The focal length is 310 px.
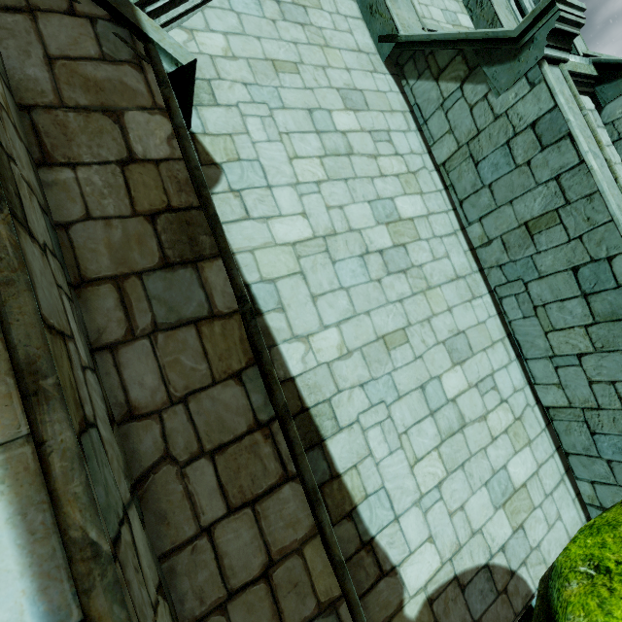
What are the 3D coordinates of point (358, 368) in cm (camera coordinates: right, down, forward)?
(50, 61, 330)

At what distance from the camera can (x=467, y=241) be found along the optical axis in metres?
4.58

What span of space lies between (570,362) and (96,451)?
4746 mm

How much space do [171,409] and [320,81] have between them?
14.3 ft

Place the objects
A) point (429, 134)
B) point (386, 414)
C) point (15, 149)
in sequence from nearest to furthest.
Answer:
point (15, 149) < point (386, 414) < point (429, 134)

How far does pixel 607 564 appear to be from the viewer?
976 mm

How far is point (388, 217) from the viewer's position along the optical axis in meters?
4.02

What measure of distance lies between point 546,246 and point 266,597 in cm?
431

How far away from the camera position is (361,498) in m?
2.96

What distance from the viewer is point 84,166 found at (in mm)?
2006

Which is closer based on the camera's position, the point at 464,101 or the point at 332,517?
the point at 332,517

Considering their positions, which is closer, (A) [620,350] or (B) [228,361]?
(B) [228,361]

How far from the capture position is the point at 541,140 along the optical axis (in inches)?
135

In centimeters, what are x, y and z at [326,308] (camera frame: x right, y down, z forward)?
(16, -3, 331)

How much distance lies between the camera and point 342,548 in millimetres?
2785

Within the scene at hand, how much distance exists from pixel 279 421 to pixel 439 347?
2.51 metres

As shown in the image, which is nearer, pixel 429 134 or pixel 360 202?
pixel 360 202

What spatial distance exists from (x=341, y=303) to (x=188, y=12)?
12.1ft

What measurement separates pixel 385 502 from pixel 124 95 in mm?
4088

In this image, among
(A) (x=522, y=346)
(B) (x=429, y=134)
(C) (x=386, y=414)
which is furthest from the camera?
(B) (x=429, y=134)

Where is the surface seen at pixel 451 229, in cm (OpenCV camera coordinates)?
(203, -117, 449)

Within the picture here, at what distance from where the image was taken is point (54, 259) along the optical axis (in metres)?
1.56

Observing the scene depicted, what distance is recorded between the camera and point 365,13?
4.78 m
